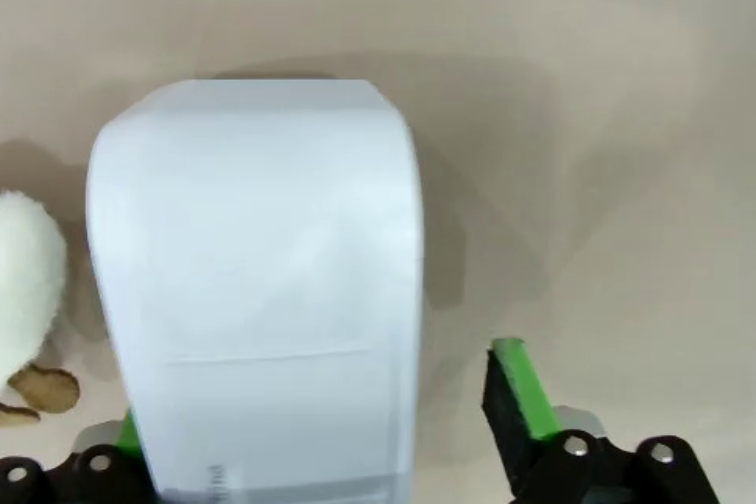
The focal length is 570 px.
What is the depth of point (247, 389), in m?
0.082
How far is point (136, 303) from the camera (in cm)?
7.8
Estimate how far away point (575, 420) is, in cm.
10.7
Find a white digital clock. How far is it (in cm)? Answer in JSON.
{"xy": [256, 295], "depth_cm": 7.9}
